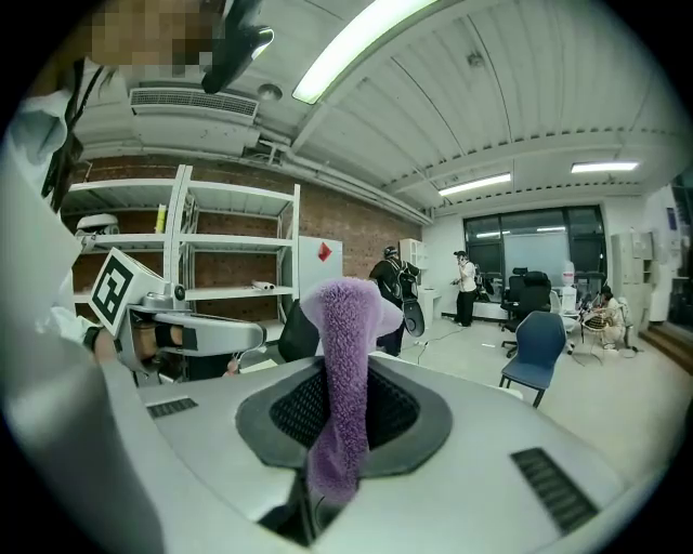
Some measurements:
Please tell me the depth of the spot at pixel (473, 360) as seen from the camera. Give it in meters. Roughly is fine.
The camera is 1.7 m from the spot at pixel (473, 360).
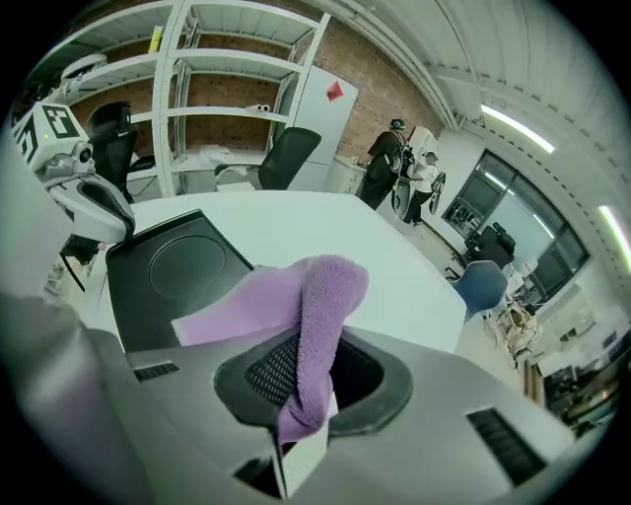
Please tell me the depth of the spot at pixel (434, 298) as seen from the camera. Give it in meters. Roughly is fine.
The camera is 0.3 m from the spot at pixel (434, 298).
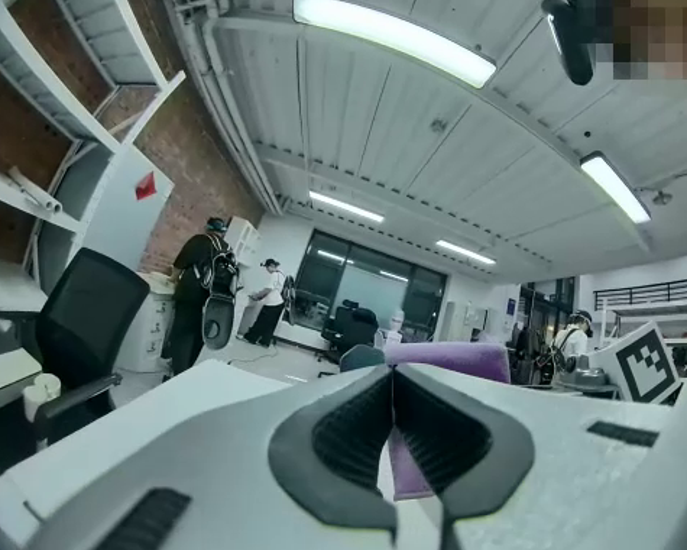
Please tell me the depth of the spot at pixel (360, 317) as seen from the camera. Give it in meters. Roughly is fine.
The camera is 3.4 m from the spot at pixel (360, 317).
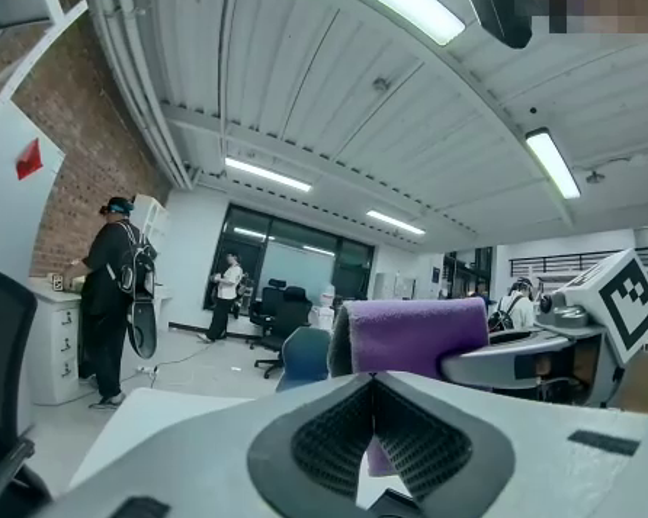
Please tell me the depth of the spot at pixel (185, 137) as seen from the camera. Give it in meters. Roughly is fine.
The camera is 2.8 m from the spot at pixel (185, 137).
